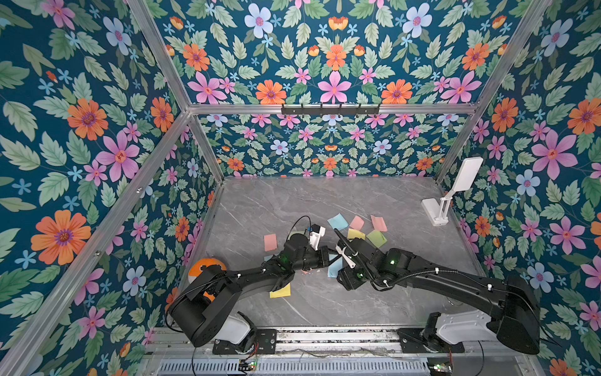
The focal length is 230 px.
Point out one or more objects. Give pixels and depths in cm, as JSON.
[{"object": "torn pink memo page", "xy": [357, 223], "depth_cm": 104.8}, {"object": "white phone stand", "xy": [436, 211], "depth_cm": 102.0}, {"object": "black hook rail", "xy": [302, 111], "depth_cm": 93.5}]
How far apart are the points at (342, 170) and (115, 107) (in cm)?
91.9
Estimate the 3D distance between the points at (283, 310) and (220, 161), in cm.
79.0
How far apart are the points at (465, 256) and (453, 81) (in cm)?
70.5
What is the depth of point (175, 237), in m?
0.916
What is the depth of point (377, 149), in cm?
113.6
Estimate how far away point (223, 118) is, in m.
0.990
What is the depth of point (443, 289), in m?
0.484
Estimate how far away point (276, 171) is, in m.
1.230
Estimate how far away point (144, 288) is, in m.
0.748
